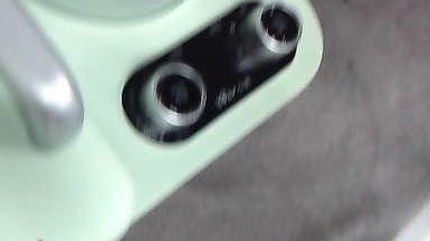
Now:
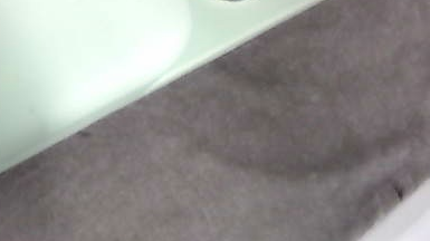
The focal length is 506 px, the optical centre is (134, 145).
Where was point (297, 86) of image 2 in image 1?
[253, 184]
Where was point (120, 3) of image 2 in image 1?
[70, 193]
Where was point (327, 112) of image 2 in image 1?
[283, 203]
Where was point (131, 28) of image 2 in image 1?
[82, 211]
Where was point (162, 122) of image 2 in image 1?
[132, 240]
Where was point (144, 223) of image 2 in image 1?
out of view
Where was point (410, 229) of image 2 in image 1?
out of view
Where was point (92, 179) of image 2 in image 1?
out of view
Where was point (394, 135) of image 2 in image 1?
[349, 213]
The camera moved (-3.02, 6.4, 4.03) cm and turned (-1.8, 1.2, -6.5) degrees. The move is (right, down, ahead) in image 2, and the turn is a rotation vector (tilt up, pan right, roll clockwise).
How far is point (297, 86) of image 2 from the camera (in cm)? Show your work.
Match in image 1: (253, 184)
Lens distortion: small
With the camera's turn undone = (253, 184) rotated by (1.8, -1.2, 6.5) degrees = (237, 180)
Shift in y = 180 - 86 = 94 px
Pixels from centre = 180 - 145 = 35 px
Depth = (focal length * move down - pixels from centre * move ahead) / shift = (506 * 6.4 - 35 * 4.03) / 94 = (3238.4 - 141.05) / 94 = 3097.35 / 94 = 33.0 cm
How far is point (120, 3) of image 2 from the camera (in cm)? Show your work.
Match in image 1: (70, 193)
Lens distortion: small
With the camera's turn undone = (70, 193) rotated by (1.8, -1.2, 6.5) degrees = (55, 169)
Shift in y = 169 - 3 = 166 px
Pixels from centre = 169 - 145 = 24 px
Depth = (focal length * move down - pixels from centre * move ahead) / shift = (506 * 6.4 - 24 * 4.03) / 166 = (3238.4 - 96.72) / 166 = 3141.68 / 166 = 18.9 cm
